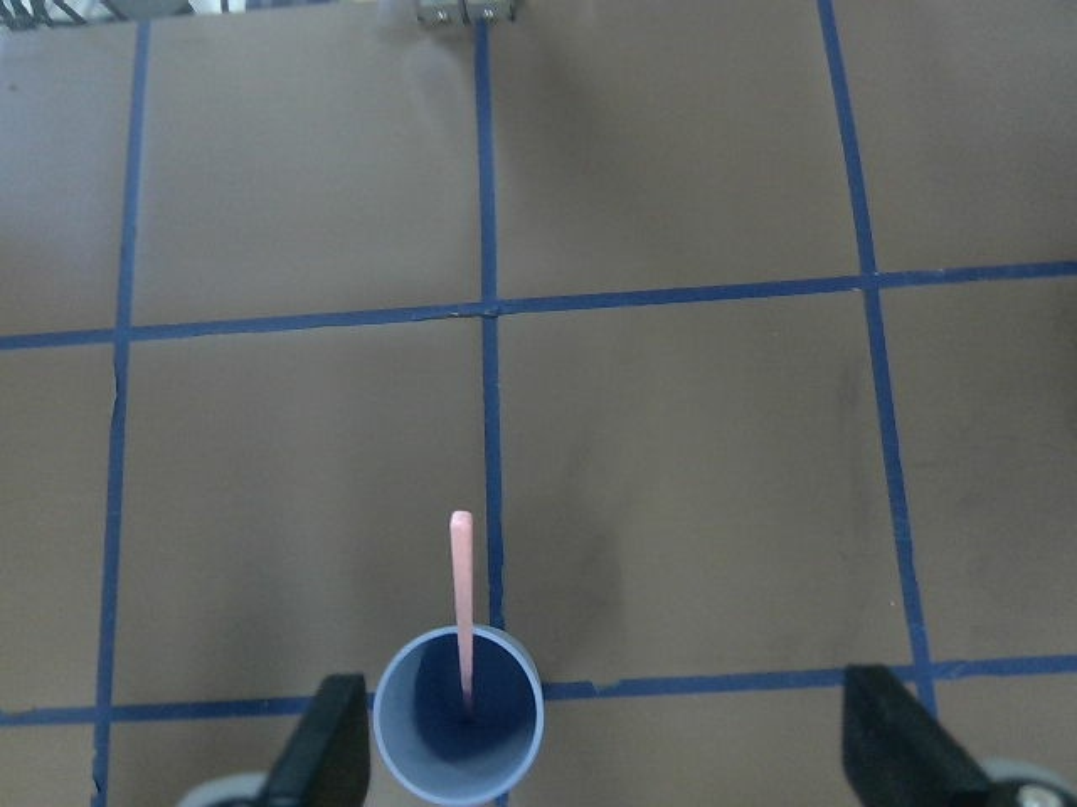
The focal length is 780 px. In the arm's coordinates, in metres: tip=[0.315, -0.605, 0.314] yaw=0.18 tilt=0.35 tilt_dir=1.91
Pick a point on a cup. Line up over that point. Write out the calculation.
Cup: at (458, 757)
Where the gripper would land: (597, 632)
Offset right in the image ≈ -0.075 m
Offset up in the image ≈ -0.061 m
Image right, in the arm's axes = (cos(yaw), sin(yaw)) = (cos(0.18), sin(0.18)) = (0.984, 0.179)
Image up, in the arm's axes = (-sin(yaw), cos(yaw)) = (-0.179, 0.984)
Move = offset right × image right + offset up × image up = -0.075 × (0.984, 0.179) + (-0.061) × (-0.179, 0.984) = (-0.063, -0.073) m
Goal = tip + move = (0.315, -0.605) + (-0.063, -0.073) = (0.252, -0.678) m
Length of the move = √((-0.063)² + (-0.073)²) = 0.096 m
Lined up already (within 0.02 m)? 0.096 ≥ 0.02, so no
